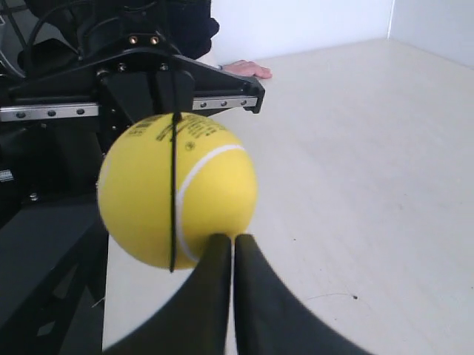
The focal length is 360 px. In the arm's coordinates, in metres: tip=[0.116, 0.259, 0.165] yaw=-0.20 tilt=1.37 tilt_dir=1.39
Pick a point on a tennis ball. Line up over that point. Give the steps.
Tennis ball: pixel (178, 200)
Spot straight below the gripper: (234, 258)
Offset right in the picture ≈ -0.016 m
Offset up in the picture ≈ 0.004 m
Picture right, in the arm's axes = (cos(yaw), sin(yaw)) = (cos(-0.20), sin(-0.20)) = (0.980, -0.199)
Picture up, in the arm's axes = (-sin(yaw), cos(yaw)) = (0.199, 0.980)
Move = offset right × picture right + offset up × picture up = -0.016 × (0.980, -0.199) + 0.004 × (0.199, 0.980) = (-0.015, 0.007) m
New position = tip + move = (0.116, 0.259) + (-0.015, 0.007) = (0.101, 0.266) m
Distance to move = √((-0.015)² + 0.007²) = 0.017 m
Lined up already (within 0.02 m)? 0.017 < 0.02, so yes
